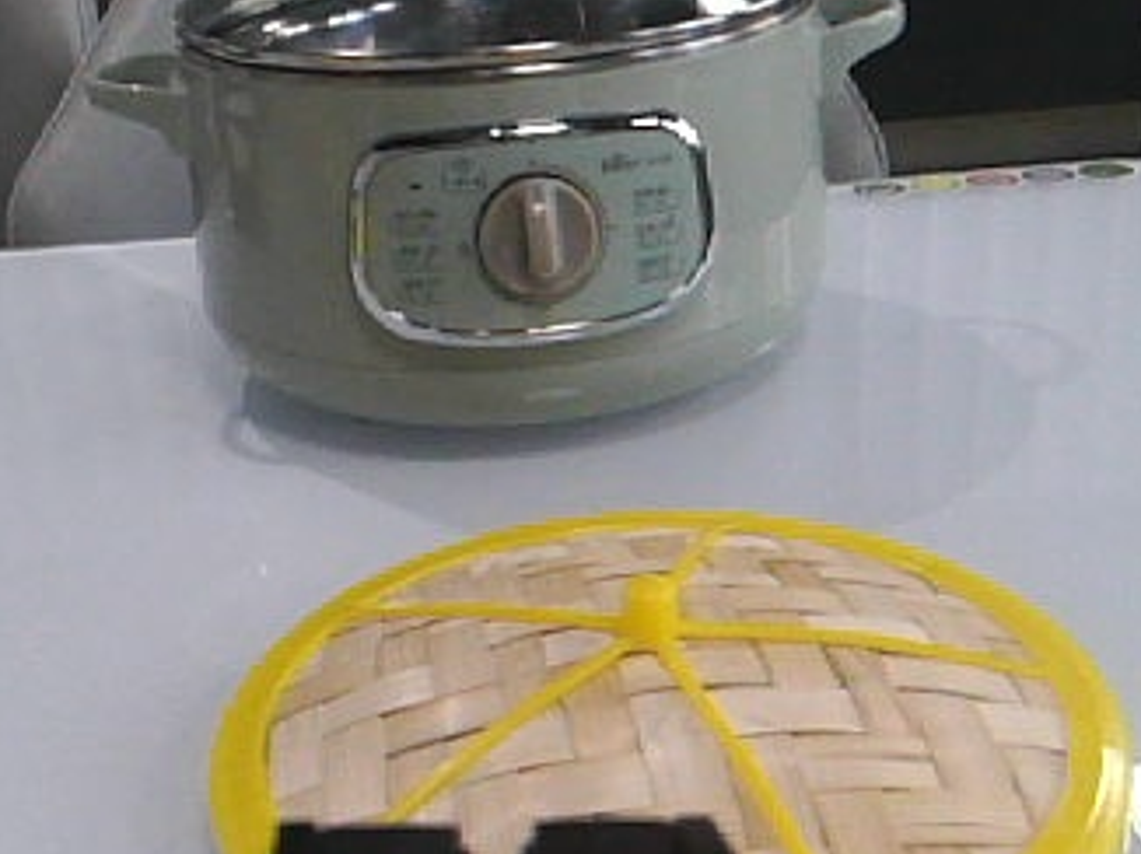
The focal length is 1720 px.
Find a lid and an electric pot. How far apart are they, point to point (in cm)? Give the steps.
Lid: at (673, 733), depth: about 39.0 cm
Electric pot: at (502, 173), depth: about 55.8 cm
Difference across the image: about 16.1 cm
Depth difference = 55.8 - 39.0 = 16.8 cm
Total distance = sqrt(difference across the image^2 + depth difference^2) = sqrt(16.1^2 + 16.8^2) = 23.3 cm
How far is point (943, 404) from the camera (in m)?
0.64
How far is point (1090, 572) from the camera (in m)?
0.52
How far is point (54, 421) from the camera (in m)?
0.68
